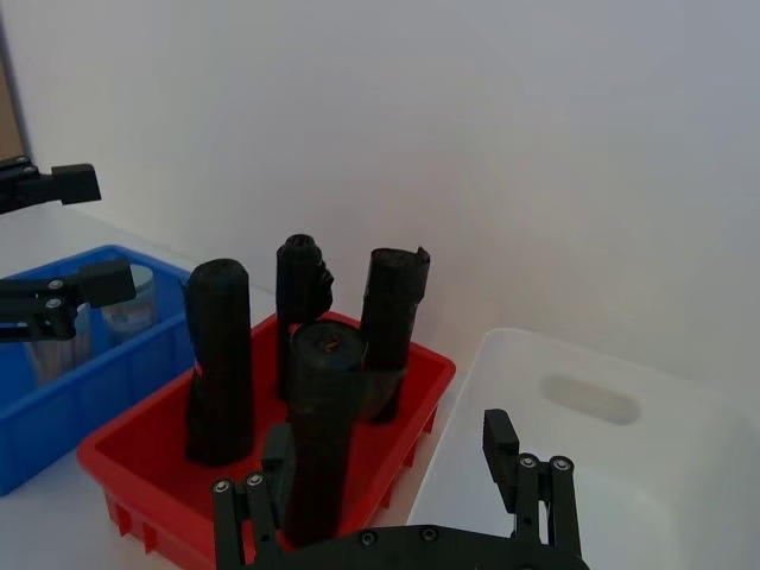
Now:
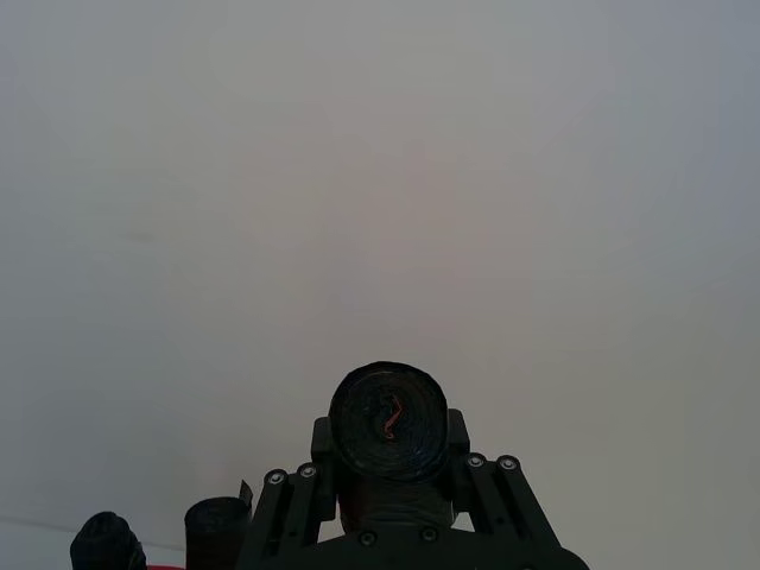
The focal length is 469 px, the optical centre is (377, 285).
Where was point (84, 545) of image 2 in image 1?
[289, 251]
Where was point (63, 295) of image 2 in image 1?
[278, 57]
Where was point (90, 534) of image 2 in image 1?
[294, 244]
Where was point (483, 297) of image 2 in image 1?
[736, 89]
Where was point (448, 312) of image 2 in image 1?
[681, 106]
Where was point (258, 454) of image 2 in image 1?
[428, 242]
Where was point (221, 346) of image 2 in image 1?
[416, 123]
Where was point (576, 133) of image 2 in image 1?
out of view
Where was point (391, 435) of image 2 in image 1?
moved
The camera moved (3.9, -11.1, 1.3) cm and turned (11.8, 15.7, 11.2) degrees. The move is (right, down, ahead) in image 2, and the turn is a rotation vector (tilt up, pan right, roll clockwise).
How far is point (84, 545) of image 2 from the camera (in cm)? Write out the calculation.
Same point in image 1: (289, 251)
Lens distortion: small
With the camera's turn undone = (289, 251) rotated by (-11.8, -15.7, -11.2) degrees = (148, 383)
Disparity in y = 383 - 545 = -162 px
Pixels from centre = 383 - 285 = 98 px
Depth = (focal length * move down - pixels from centre * move ahead) / disparity = (469 * (-11.1) - 98 * 1.3) / (-162) = (-5205.9 - 127.4) / (-162) = -5333.3 / (-162) = 32.9 cm
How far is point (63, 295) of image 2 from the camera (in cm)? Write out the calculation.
Same point in image 1: (278, 57)
Lens distortion: small
With the camera's turn undone = (278, 57) rotated by (-11.8, -15.7, -11.2) degrees = (109, 185)
Disparity in y = 185 - 295 = -110 px
Pixels from centre = 185 - 285 = -100 px
Depth = (focal length * move down - pixels from centre * move ahead) / disparity = (469 * (-11.1) - (-100) * 1.3) / (-110) = (-5205.9 - (-130)) / (-110) = -5075.9 / (-110) = 46.1 cm
